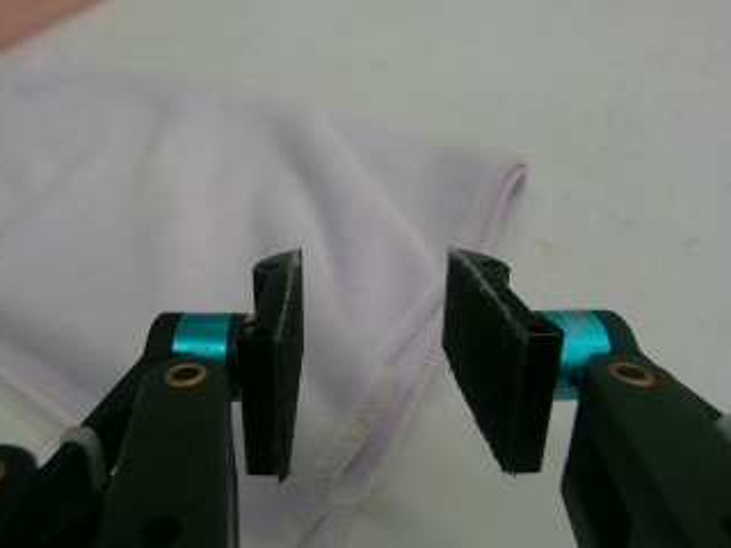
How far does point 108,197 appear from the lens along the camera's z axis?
25.6cm

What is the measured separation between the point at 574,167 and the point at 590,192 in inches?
0.71

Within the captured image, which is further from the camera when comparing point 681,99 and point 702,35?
point 702,35

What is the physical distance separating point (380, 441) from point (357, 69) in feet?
0.813

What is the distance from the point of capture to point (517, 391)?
7.4 centimetres

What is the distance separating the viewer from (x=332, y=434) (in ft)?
0.480

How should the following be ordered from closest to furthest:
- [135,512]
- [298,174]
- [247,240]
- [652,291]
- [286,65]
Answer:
[135,512]
[652,291]
[247,240]
[298,174]
[286,65]

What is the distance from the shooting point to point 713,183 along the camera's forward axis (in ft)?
0.732

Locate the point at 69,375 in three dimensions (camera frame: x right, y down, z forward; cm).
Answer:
(-11.5, 4.0, 18.3)

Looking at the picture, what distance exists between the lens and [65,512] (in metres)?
0.052

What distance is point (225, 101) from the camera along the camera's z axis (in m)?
0.306

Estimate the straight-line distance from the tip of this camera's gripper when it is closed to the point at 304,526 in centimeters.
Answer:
6.9

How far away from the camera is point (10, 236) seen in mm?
243

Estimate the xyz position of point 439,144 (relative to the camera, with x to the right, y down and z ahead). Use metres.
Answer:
(0.037, -0.066, 0.258)

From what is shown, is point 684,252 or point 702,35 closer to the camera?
point 684,252

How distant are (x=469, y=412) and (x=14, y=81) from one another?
42.6 centimetres

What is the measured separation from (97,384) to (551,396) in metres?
0.167

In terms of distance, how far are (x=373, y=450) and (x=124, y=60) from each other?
1.205 feet

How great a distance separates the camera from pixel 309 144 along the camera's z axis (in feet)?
0.867

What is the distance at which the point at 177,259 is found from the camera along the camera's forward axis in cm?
22.1

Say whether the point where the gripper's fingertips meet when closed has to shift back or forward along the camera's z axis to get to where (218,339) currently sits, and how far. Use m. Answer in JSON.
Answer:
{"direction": "back", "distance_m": 0.037}

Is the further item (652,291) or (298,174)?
(298,174)

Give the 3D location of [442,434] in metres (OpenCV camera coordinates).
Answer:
(0.024, 0.051, 0.160)

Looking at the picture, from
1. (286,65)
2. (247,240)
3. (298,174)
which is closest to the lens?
(247,240)

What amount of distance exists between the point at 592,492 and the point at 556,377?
15 mm

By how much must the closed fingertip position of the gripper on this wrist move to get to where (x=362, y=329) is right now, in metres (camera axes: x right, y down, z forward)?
(-0.001, 0.014, 0.070)

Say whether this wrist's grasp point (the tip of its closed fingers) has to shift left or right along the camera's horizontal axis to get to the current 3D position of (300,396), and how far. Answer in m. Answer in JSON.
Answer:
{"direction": "left", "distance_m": 0.021}
